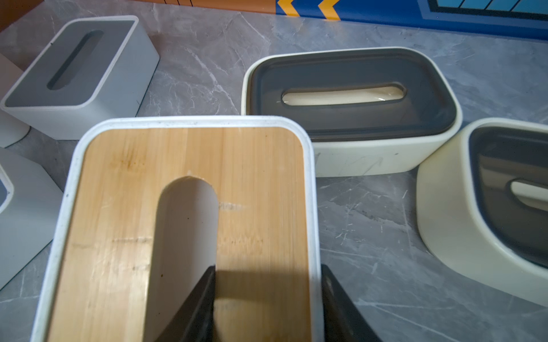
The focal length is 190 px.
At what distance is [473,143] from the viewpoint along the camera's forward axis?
164 millimetres

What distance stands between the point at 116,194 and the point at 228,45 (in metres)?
0.34

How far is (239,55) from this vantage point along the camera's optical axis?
13.35 inches

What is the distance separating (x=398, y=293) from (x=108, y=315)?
8.43 inches

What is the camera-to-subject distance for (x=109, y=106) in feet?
0.81

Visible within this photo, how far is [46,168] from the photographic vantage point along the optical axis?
0.26 meters

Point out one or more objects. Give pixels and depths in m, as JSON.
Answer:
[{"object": "bamboo-topped box", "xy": [193, 154], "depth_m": 0.106}]

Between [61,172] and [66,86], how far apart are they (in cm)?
10.5

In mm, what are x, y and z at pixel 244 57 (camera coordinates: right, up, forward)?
(-42, 179, 336)

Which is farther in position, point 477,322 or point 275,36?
point 275,36

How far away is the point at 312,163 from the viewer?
103 millimetres

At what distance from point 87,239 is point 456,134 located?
0.28 m

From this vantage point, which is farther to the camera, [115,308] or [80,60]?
[80,60]

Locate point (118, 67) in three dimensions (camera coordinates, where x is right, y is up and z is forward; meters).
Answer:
(-0.201, 0.125, 0.258)

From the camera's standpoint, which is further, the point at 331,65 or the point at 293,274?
the point at 331,65

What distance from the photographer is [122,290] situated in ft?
0.30

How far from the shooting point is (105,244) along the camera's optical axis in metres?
0.10

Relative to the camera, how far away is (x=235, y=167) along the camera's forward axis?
0.10 metres
